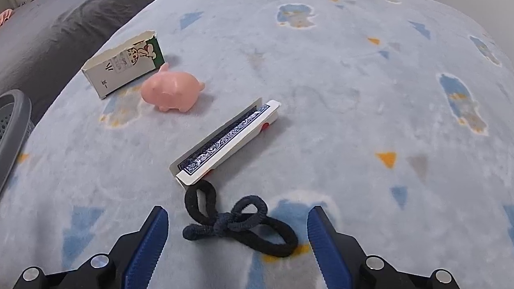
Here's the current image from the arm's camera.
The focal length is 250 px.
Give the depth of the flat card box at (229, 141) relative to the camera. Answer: About 164 mm.
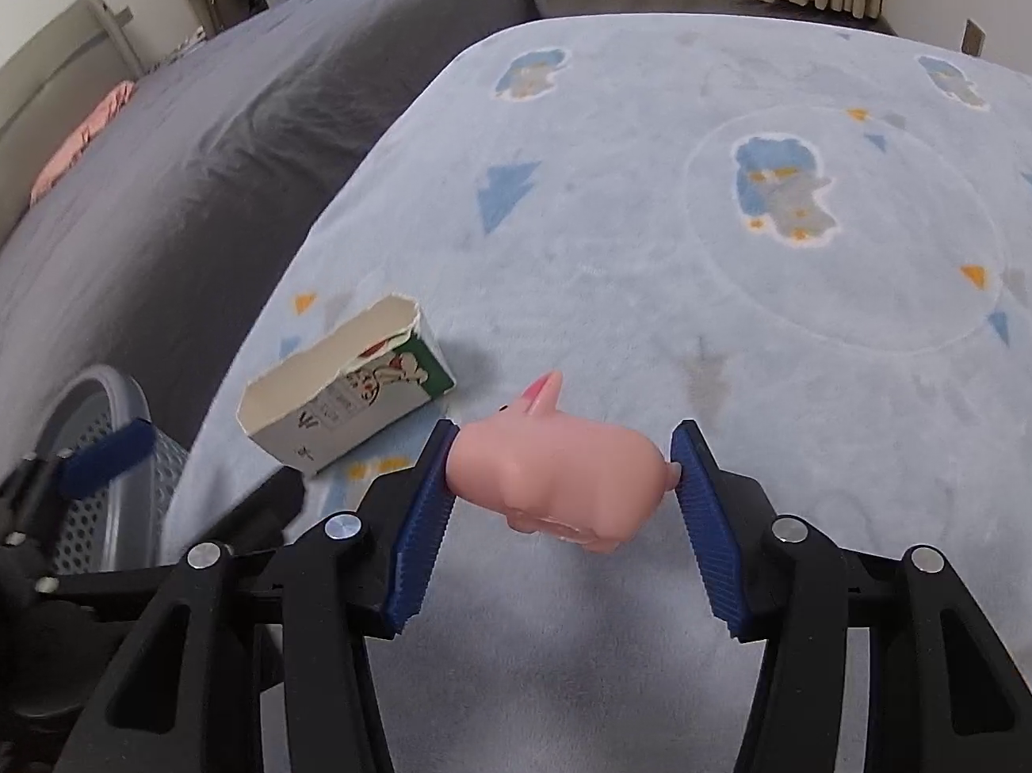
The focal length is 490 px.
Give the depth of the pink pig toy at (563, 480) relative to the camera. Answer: About 99 mm.
